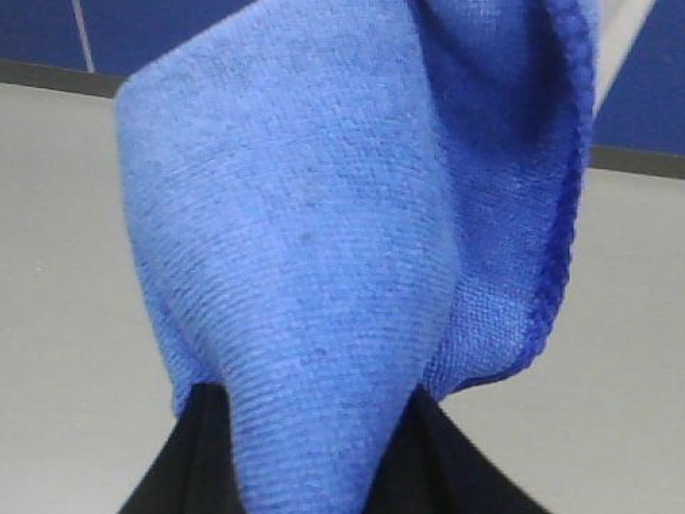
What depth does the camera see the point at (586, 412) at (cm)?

The depth is 123.7 centimetres.

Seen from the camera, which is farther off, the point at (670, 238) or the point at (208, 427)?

The farther one is the point at (670, 238).

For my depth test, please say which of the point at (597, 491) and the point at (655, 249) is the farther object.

I'd go with the point at (655, 249).

